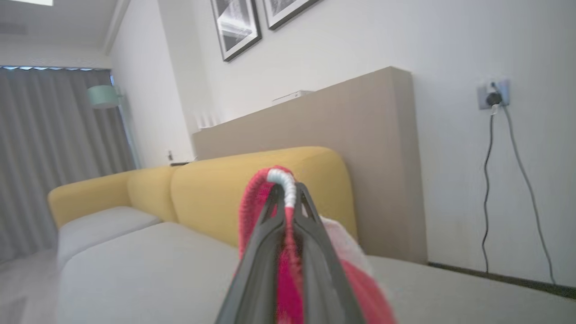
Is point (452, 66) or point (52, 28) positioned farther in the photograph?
point (52, 28)

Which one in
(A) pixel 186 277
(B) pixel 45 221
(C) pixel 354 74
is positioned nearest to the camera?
(A) pixel 186 277

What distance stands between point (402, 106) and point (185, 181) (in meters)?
1.15

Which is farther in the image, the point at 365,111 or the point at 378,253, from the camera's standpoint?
the point at 378,253

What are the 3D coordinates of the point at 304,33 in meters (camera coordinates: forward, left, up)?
(1.184, -0.089, 0.757)

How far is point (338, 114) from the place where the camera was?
0.86 m

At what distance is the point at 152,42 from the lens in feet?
5.92

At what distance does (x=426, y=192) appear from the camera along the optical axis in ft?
3.10

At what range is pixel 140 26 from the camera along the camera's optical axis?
75.38 inches

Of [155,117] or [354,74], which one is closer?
[354,74]

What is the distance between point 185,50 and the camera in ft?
5.74

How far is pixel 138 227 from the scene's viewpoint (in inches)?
52.94

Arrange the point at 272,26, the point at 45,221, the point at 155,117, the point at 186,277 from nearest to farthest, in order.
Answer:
the point at 186,277 < the point at 272,26 < the point at 155,117 < the point at 45,221

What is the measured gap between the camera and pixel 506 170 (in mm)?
744

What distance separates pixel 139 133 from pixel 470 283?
3.15 meters

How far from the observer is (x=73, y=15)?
215.2 centimetres

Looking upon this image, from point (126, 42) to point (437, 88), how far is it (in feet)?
9.50

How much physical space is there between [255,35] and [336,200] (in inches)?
46.74

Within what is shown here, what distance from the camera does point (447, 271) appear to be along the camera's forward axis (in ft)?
1.60

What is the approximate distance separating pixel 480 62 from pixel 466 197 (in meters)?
0.50

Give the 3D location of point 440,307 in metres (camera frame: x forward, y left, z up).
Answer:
(0.389, -0.279, -0.249)

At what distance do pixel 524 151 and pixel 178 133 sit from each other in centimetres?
208.6

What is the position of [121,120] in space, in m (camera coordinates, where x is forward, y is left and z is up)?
(3.025, 2.344, 0.723)
